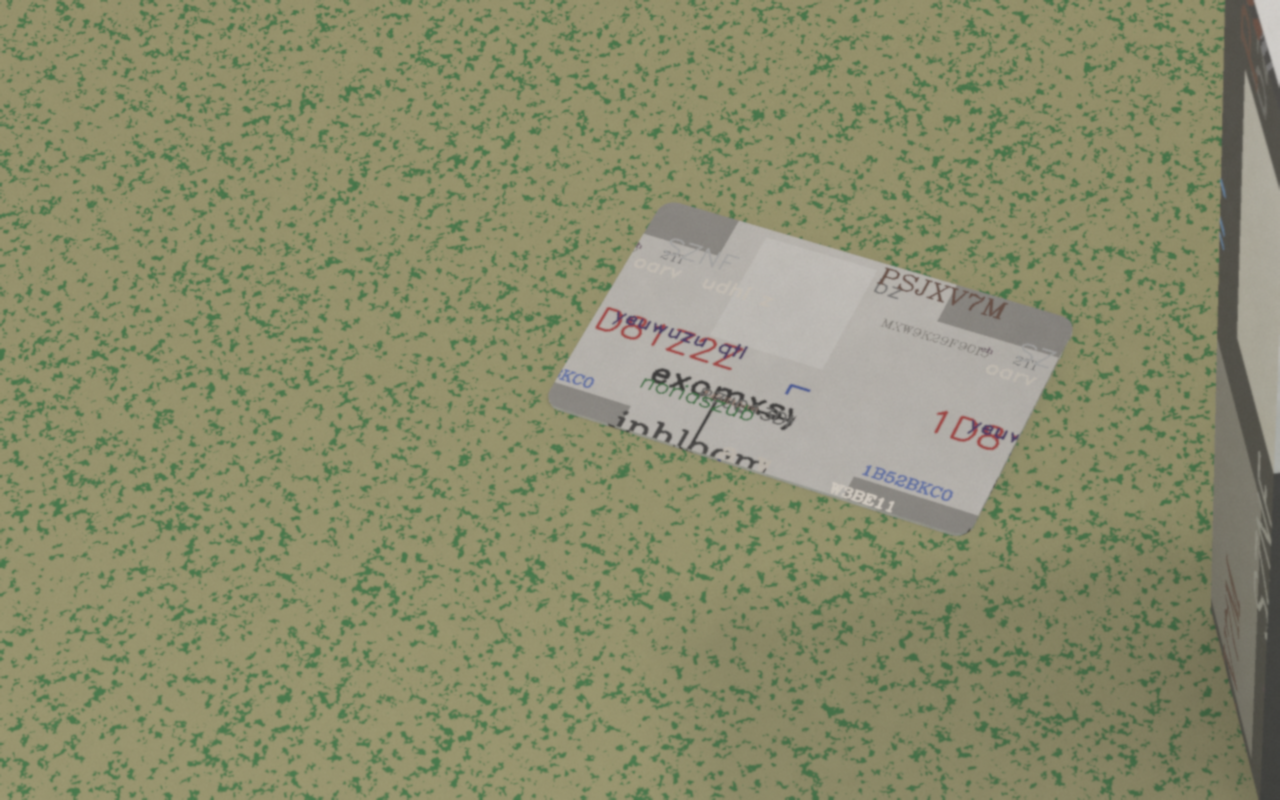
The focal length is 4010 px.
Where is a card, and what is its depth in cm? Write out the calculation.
Pixel: (813, 367)
Edge pixels: (605, 298), (1022, 430)
Size in the image = sqrt((1022 - 605)^2 + (430 - 298)^2) = 437 px
Real size ≈ 8.6 cm
Depth = focal length * real size / size in the image = 4010 * 8.6 / 437 = 78.9 cm
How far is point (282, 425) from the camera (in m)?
0.756
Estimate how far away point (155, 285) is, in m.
0.780
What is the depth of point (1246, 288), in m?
0.608
